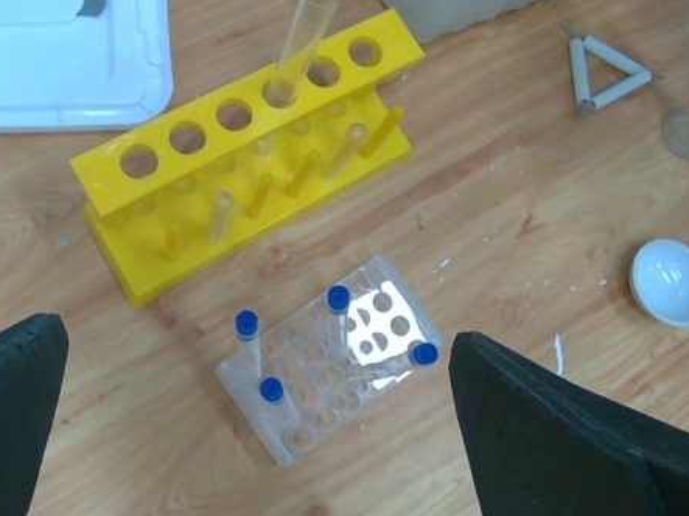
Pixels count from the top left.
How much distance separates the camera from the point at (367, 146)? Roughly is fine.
19in
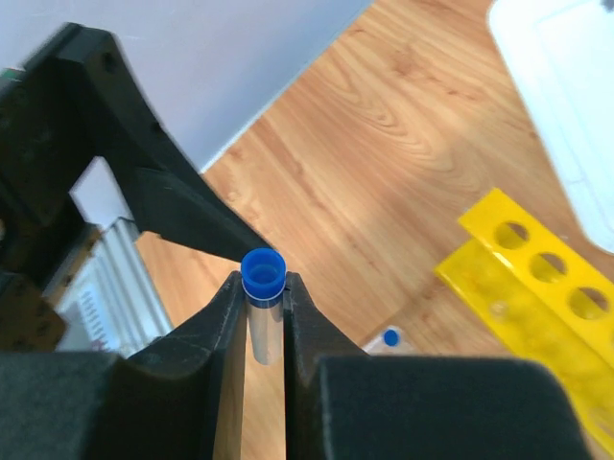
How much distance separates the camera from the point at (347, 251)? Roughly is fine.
18in
